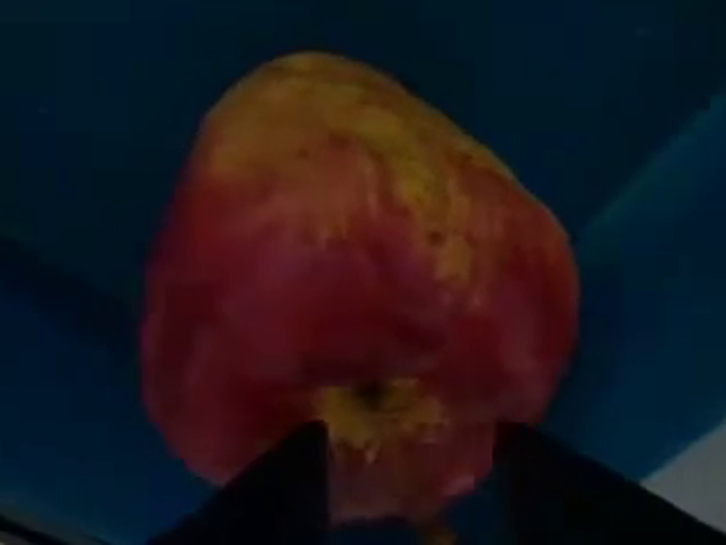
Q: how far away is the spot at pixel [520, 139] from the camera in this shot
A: 18 centimetres
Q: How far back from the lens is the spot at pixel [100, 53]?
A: 16 centimetres
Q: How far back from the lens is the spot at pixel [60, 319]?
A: 20 centimetres
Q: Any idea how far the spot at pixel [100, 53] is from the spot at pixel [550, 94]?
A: 10 centimetres
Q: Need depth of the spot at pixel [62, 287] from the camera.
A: 20 centimetres
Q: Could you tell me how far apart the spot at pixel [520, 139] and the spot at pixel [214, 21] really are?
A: 8 centimetres
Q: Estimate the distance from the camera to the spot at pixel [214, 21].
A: 16 centimetres
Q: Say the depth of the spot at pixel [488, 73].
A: 17 centimetres
